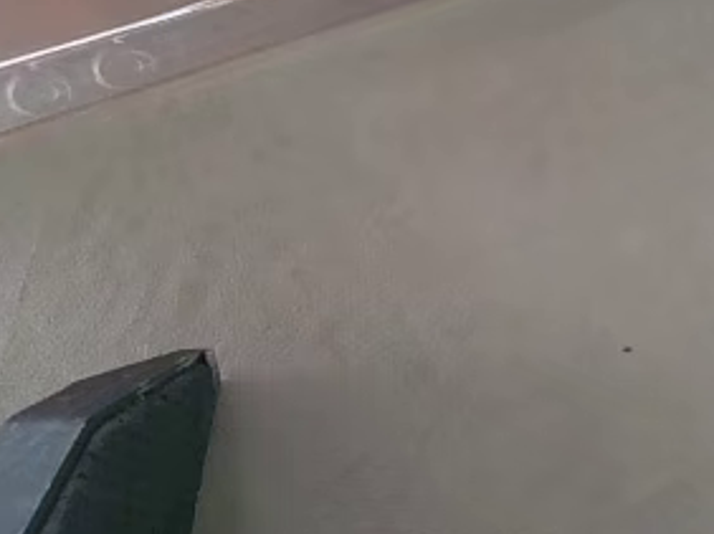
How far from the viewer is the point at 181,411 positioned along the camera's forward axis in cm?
8.5

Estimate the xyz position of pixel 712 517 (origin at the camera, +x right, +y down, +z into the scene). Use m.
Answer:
(0.036, 0.025, 0.096)

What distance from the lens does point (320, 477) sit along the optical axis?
0.101 metres

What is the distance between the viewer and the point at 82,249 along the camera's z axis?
0.114 metres

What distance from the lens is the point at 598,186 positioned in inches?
4.61

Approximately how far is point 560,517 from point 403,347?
0.081 feet

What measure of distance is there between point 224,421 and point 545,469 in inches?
1.32

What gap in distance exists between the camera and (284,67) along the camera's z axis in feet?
0.415

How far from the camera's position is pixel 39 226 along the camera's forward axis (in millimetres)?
116

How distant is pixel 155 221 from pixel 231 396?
0.023 metres

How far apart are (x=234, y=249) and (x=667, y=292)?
0.160ft

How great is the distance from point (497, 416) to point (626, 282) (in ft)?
0.073

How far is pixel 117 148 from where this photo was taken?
12.1 cm

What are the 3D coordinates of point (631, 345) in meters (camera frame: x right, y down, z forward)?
(0.030, 0.009, 0.107)

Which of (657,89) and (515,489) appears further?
(657,89)

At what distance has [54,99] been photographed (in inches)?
4.82

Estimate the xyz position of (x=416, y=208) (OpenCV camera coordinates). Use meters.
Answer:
(0.007, -0.007, 0.116)

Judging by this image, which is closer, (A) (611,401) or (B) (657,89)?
(A) (611,401)

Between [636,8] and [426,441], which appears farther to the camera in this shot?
[636,8]

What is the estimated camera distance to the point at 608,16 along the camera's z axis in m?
0.130
